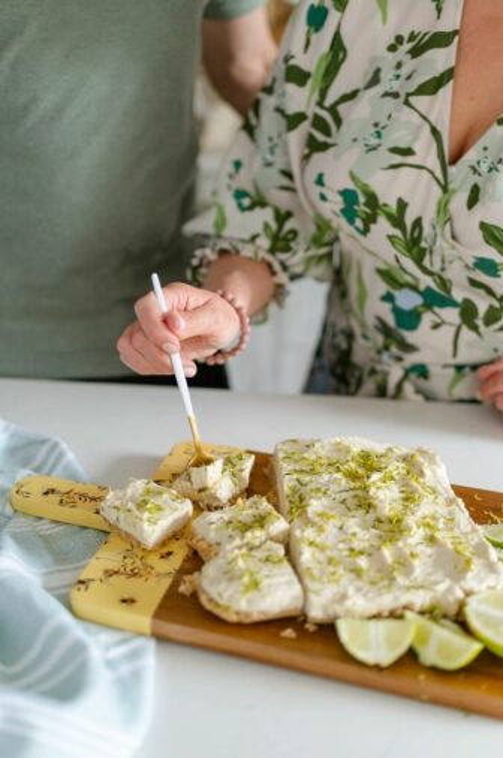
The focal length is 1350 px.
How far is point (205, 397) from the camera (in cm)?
126.0
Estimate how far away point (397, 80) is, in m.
1.184
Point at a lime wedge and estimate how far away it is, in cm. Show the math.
Pixel: (376, 638)
Edges: (339, 637), (410, 641)
Size in pixels = √((410 − 339)² + (641 − 637)²) = 71 px
True size ≈ 5.0 cm
Depth = focal length × true size ÷ size in pixels = 1350 × 5.0 ÷ 71 = 95.1 cm
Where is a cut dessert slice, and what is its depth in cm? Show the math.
Pixel: (250, 584)
Edges: (198, 584), (301, 587)
Size in pixels = √((301 − 198)² + (587 − 584)²) = 103 px
True size ≈ 7.3 cm
Depth = focal length × true size ÷ size in pixels = 1350 × 7.3 ÷ 103 = 95.7 cm
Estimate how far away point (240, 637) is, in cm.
94.4
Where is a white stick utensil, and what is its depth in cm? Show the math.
Pixel: (183, 387)
Edges: (154, 274), (202, 465)
Size in pixels = √((202 − 154)² + (465 − 274)²) = 197 px
True size ≈ 16.2 cm
Depth = focal length × true size ÷ size in pixels = 1350 × 16.2 ÷ 197 = 111.0 cm
